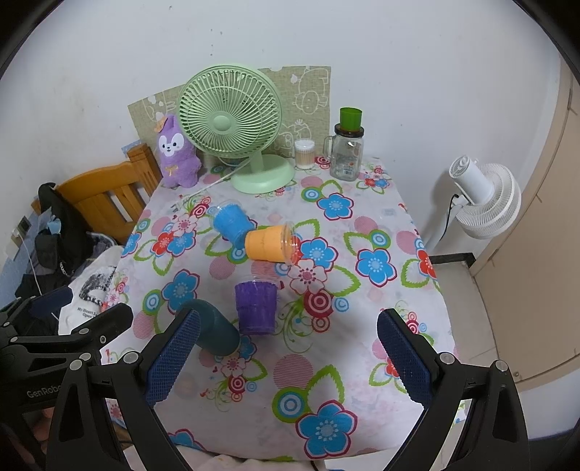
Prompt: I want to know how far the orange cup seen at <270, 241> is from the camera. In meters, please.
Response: The orange cup seen at <270, 241> sits about 0.373 meters away.

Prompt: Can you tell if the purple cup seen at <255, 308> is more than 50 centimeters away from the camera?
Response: No

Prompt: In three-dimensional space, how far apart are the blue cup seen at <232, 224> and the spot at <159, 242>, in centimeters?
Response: Roughly 21.5 centimeters in a straight line.

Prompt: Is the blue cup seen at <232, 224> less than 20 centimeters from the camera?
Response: No

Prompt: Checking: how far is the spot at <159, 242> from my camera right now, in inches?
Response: 18.7 inches from the camera.

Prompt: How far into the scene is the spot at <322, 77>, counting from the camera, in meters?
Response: 0.458 meters.

